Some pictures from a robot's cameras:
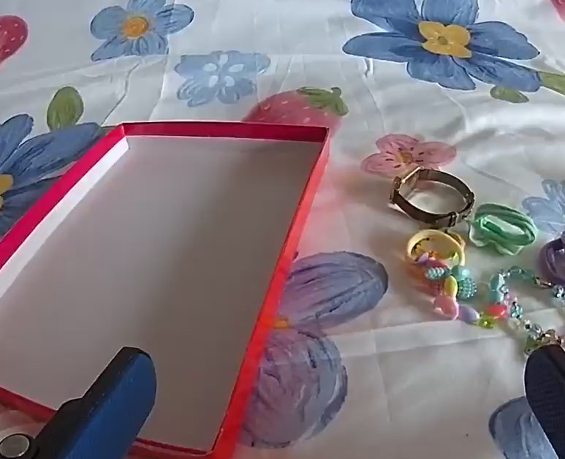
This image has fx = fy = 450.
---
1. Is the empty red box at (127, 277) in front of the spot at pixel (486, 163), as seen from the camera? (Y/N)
Y
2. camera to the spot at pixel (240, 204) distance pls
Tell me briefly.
About 33.9 cm from the camera.
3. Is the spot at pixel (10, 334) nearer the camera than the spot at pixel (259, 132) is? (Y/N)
Y
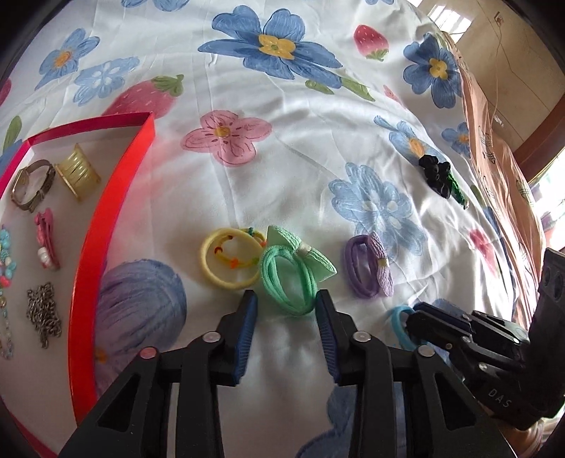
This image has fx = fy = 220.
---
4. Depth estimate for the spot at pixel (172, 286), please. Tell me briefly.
Roughly 10.9 cm from the viewpoint.
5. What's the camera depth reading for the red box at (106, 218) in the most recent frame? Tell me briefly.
The camera is 10.0 cm from the red box at (106, 218) in the most recent frame.
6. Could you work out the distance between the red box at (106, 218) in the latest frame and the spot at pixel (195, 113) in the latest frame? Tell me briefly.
Straight line: 14.0 cm.
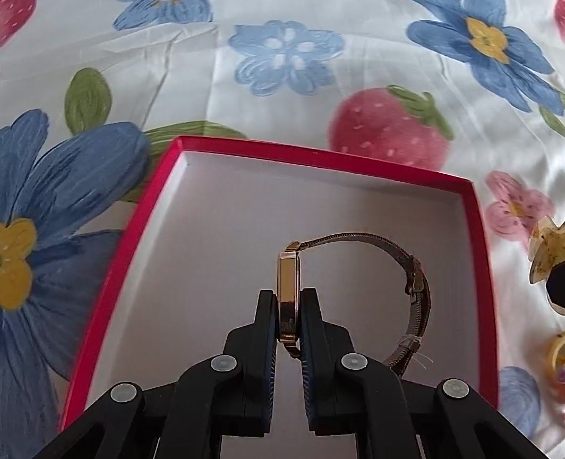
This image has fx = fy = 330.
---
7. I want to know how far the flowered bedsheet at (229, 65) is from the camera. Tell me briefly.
That's 26.8 cm.
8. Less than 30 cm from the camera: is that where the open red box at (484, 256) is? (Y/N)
Y
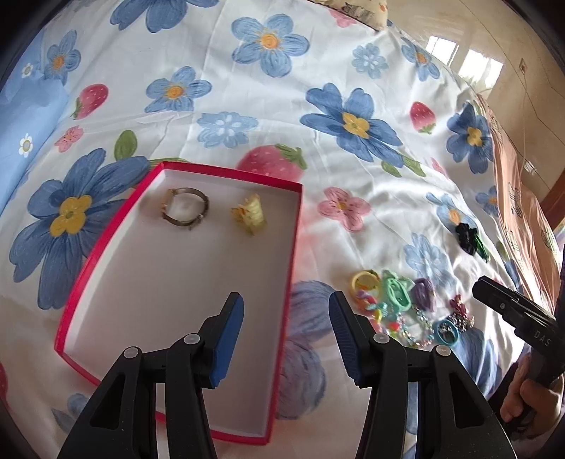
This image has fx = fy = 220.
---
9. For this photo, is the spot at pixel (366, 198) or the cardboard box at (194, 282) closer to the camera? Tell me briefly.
The cardboard box at (194, 282), by the look of it.
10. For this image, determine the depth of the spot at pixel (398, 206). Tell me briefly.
32.8 cm from the camera.
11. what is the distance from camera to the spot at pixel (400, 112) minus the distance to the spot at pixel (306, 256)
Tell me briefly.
Roughly 24.9 cm farther from the camera.
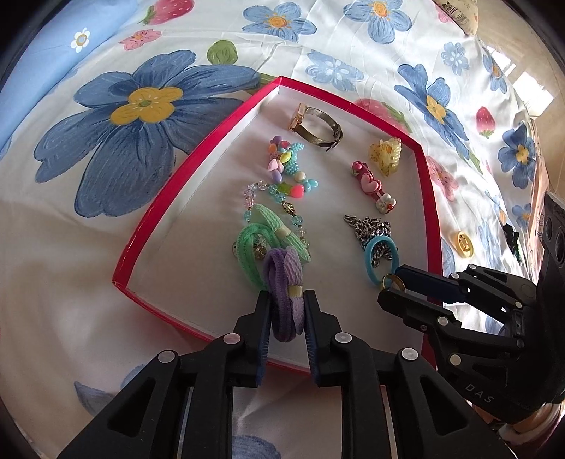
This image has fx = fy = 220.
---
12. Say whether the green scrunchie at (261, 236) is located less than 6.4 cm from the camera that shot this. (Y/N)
N
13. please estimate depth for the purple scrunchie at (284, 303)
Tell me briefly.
Estimated at 10.7 cm.
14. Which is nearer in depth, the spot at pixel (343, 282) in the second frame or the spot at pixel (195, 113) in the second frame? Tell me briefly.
The spot at pixel (343, 282) in the second frame is nearer the lens.
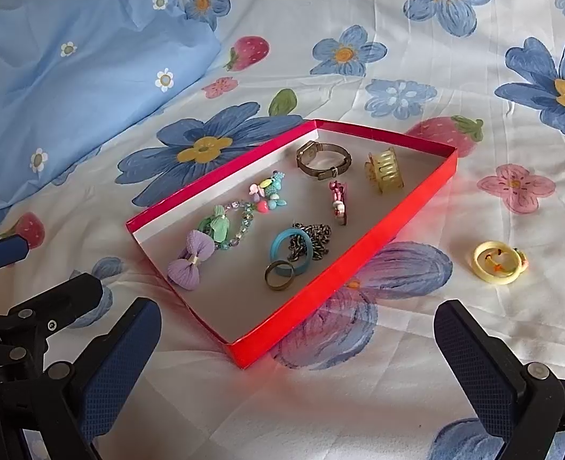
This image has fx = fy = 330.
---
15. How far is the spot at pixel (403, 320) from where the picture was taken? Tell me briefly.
It's 18.5 cm away.
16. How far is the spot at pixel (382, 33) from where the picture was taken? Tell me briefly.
49.8 cm, roughly.
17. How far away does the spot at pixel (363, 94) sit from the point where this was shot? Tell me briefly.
I'd say 47.2 cm.
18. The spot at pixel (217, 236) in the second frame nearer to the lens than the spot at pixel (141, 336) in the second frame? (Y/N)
N
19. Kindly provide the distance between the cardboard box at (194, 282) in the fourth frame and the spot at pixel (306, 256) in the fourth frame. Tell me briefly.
About 12.3 cm, straight-line.
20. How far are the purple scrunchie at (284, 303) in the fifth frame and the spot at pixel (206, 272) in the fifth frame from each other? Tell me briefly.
I'd say 5.4 cm.
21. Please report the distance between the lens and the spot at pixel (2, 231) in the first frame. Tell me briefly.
That's 32.9 cm.
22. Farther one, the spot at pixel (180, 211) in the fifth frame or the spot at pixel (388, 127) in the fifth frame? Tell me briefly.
The spot at pixel (388, 127) in the fifth frame is the more distant one.
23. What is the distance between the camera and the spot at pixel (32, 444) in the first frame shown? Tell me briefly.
It's roughly 6.9 cm from the lens.
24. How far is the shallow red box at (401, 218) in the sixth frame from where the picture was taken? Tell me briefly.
Estimated at 24.5 cm.
